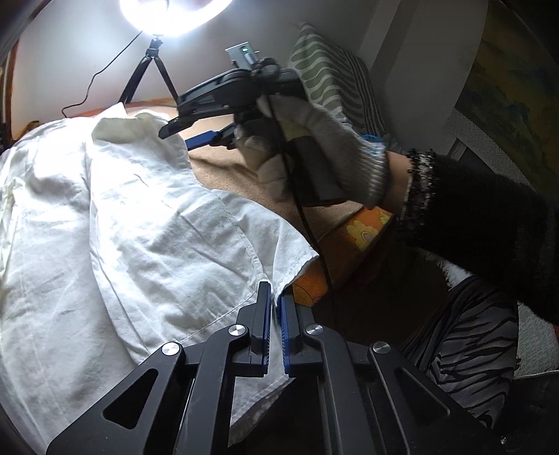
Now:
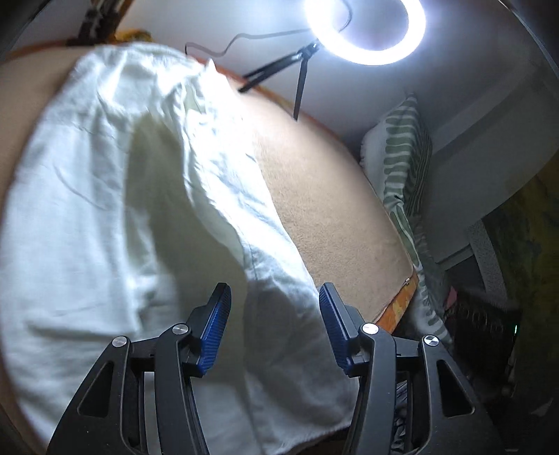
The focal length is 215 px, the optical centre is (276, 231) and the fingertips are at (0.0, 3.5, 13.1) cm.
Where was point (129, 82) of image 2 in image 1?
[14, 169]
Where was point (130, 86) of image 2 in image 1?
[15, 171]
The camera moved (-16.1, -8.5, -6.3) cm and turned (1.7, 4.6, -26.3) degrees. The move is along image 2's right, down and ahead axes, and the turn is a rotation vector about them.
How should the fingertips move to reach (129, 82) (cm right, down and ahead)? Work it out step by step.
Match in image 1: (14, 169)
Lens distortion: too large to triangulate
Estimated depth: about 14.1 cm
Right of the camera: about -15.2 cm
Down from the camera: about -15.3 cm
Offset = (right, down, depth) - fingertips = (-15.2, -15.3, 14.1) - (0.0, 3.5, 13.1) = (-15.2, -18.8, 1.0) cm
Between the fingers? no
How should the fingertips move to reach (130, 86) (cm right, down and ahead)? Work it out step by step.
Match in image 1: (15, 171)
Lens distortion: too large to triangulate
Estimated depth: about 14.3 cm
Right of the camera: about -14.9 cm
Down from the camera: about -14.8 cm
Offset = (right, down, depth) - fingertips = (-14.9, -14.8, 14.3) - (0.0, 3.5, 13.1) = (-14.9, -18.3, 1.2) cm
Between the fingers? no
